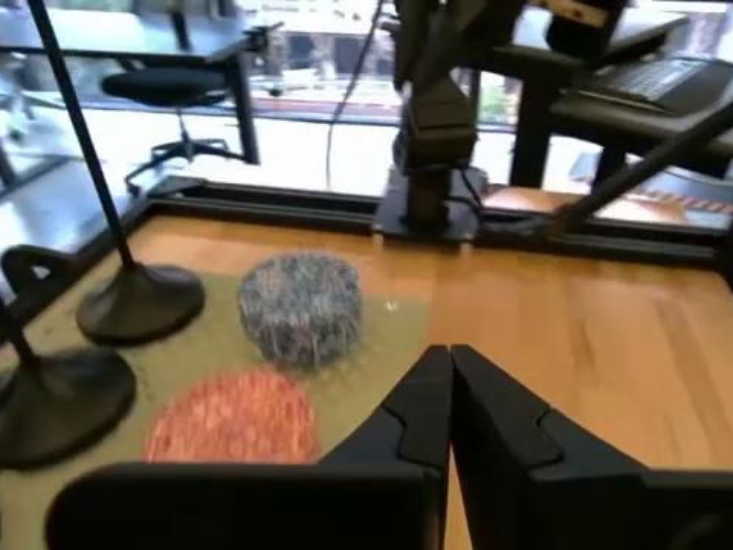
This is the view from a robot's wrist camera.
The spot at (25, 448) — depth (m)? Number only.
0.21
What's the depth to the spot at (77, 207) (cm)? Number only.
261
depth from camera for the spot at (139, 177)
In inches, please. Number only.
111
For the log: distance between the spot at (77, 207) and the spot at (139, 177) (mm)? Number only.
356
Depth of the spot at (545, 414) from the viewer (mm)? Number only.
70
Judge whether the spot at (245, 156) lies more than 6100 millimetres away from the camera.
No.
